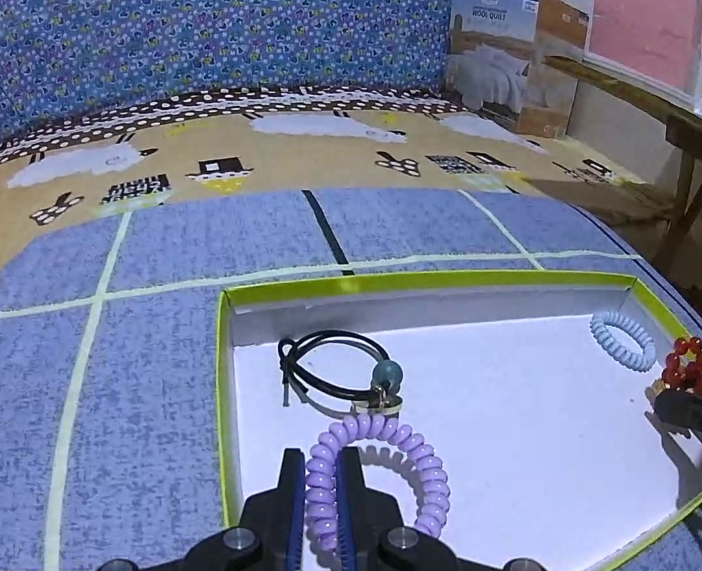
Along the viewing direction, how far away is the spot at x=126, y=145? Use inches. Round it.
About 29 in.
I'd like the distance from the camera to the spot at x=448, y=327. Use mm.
About 214 mm.
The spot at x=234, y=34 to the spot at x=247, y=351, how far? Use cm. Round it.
About 124 cm.
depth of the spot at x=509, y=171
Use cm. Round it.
About 76 cm.
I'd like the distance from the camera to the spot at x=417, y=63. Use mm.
About 1323 mm.
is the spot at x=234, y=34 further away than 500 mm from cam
Yes.
